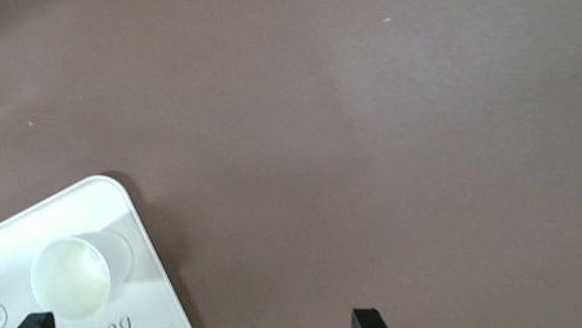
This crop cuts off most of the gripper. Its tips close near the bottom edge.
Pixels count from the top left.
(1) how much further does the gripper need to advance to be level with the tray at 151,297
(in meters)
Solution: Roughly 0.338 meters ahead of the tips.
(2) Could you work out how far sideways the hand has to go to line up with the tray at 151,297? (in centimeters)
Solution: Looks like 7.5 centimeters left.
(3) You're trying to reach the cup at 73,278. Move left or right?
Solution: Pretty sure it's left.
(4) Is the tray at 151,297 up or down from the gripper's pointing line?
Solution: It's down.
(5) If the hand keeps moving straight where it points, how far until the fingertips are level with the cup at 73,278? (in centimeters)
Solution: 33.0 centimeters in the pointing direction.
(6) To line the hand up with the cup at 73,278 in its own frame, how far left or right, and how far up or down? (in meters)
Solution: Move the gripper 0.152 meters left and 0.121 meters down.
